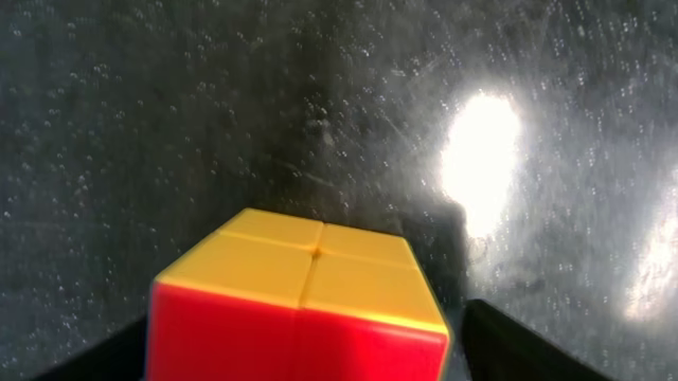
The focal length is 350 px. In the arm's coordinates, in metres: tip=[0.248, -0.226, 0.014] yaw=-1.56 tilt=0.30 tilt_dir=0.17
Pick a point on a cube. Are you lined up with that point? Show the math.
Cube: at (304, 267)
Going straight down, the gripper lands at: (340, 281)
Offset right in the picture: about -0.006 m
Offset up in the picture: about 0.020 m
Picture right, in the arm's axes = (cos(yaw), sin(yaw)) = (cos(-1.56), sin(-1.56)) = (0.011, -1.000)
Picture up, in the arm's axes = (-sin(yaw), cos(yaw)) = (1.000, 0.011)
Move = offset right * picture right + offset up * picture up = -0.006 * (0.011, -1.000) + 0.020 * (1.000, 0.011) = (0.020, 0.006) m
New position = tip + move = (0.248, -0.226) + (0.020, 0.006) = (0.268, -0.220) m
Distance to move = sqrt(0.020^2 + 0.006^2) = 0.021 m
Lined up (within 0.02 m)? 0.021 >= 0.02, so no
